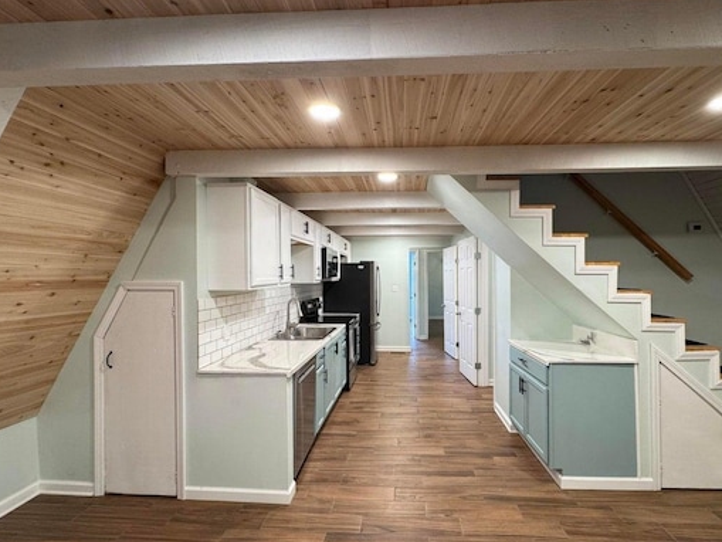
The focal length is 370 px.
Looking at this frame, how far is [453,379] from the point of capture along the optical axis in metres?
5.50

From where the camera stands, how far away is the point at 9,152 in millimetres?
1682

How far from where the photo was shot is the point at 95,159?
81.8 inches

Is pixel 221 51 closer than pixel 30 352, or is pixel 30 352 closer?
pixel 221 51

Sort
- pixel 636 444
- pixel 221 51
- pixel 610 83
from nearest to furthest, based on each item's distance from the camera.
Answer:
pixel 221 51
pixel 610 83
pixel 636 444

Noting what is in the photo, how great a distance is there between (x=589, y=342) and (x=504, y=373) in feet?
3.08

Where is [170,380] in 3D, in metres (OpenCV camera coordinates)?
(-1.33, 0.78, 2.70)

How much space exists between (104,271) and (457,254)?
467 centimetres

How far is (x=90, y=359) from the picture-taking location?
2768 mm

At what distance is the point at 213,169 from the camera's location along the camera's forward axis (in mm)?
2565

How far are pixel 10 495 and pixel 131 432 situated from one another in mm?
839

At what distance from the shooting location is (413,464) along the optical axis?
119 inches

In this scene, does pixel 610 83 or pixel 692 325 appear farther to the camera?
pixel 692 325

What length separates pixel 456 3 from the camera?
1160 mm

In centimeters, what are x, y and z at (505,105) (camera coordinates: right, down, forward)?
(72, -82, 183)

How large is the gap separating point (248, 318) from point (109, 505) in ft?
5.41

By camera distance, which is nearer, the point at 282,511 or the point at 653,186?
the point at 282,511

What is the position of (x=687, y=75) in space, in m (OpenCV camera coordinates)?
(1.38, -0.82, 1.51)

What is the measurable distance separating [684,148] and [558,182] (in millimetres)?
1363

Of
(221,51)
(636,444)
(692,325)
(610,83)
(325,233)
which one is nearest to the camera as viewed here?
(221,51)

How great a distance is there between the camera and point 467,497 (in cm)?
255

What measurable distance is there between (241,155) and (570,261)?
2.50m

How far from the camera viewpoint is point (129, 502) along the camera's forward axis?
8.63ft
